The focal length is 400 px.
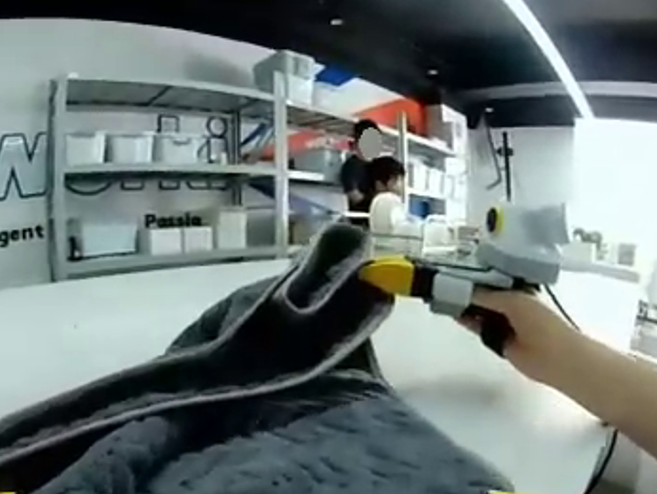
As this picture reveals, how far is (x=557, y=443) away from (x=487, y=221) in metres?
0.200

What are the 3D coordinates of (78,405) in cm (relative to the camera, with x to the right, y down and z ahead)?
(-13.9, 8.6, 18.1)

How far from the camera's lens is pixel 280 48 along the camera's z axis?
3548mm

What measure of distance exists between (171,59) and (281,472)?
11.023ft

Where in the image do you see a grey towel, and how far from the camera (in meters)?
(261, 468), 0.180 meters

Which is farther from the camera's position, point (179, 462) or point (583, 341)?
point (583, 341)

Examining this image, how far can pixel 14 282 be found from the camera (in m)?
2.066

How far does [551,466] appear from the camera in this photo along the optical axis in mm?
213

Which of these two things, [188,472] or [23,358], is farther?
[23,358]

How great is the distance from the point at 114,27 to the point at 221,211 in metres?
1.745

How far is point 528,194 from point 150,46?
16.808 feet

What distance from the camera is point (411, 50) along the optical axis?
4053mm

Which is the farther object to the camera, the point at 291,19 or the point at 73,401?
the point at 291,19

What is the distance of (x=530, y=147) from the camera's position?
17.648 feet

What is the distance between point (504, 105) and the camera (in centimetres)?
548.9

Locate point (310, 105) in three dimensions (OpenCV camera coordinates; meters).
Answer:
(-0.105, -1.141, 3.107)

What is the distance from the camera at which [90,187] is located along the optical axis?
8.024ft

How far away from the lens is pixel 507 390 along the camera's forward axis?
34.5cm
